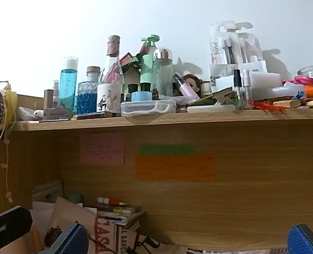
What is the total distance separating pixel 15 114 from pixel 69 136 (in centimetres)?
22.2

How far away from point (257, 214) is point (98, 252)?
39.3 centimetres

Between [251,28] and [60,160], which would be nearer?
[251,28]

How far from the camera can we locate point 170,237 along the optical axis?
564 millimetres

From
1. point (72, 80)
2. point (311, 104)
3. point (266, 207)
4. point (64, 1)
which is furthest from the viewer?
point (64, 1)

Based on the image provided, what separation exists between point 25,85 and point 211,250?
2.744ft

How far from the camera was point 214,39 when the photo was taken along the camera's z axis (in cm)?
50.6

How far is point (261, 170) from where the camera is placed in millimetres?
498

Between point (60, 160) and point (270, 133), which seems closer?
point (270, 133)

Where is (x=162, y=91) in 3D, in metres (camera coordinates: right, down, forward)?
(0.011, -0.071, 0.474)

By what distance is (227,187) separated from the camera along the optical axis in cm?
52.3

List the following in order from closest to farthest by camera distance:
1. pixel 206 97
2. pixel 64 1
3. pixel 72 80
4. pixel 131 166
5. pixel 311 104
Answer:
pixel 311 104 → pixel 206 97 → pixel 72 80 → pixel 131 166 → pixel 64 1

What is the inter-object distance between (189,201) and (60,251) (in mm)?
506

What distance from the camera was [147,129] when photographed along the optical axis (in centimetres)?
59.9

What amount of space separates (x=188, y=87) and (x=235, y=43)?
0.152 metres

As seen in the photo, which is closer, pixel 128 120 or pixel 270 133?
pixel 128 120

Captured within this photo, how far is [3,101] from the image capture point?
45.5 centimetres

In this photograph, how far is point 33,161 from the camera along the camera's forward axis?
58.5 cm

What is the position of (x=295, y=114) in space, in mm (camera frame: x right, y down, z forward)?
(191, -23, 289)

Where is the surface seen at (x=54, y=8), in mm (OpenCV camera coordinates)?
(-402, -466, 767)

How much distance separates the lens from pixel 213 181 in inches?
21.11

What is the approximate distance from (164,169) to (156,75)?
23.4 centimetres

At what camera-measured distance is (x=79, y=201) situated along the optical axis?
64.1 centimetres
